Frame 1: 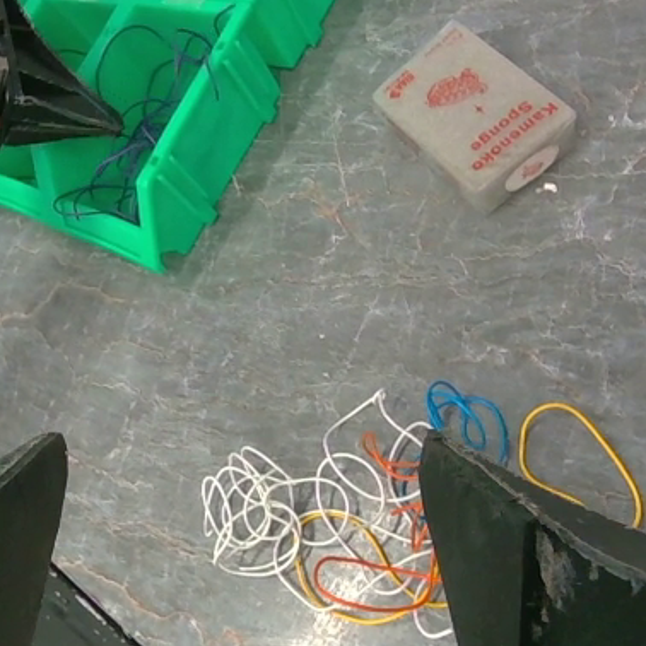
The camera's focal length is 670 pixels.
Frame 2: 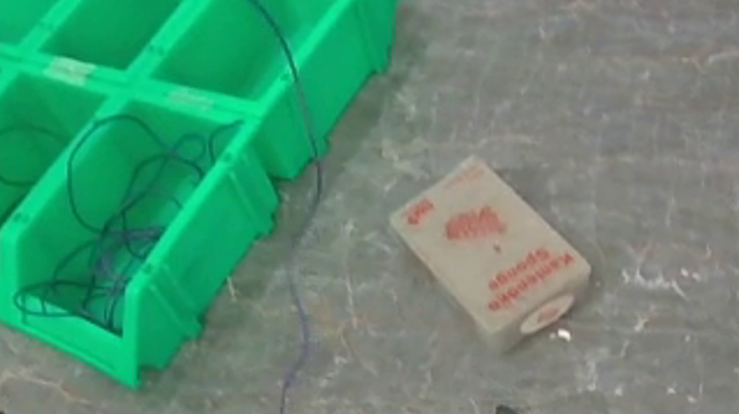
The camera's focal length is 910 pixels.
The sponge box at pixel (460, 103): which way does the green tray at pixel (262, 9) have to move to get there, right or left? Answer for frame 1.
Right.
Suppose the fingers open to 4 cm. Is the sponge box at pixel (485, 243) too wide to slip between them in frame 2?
Yes.
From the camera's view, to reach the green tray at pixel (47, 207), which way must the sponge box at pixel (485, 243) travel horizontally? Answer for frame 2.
Left.
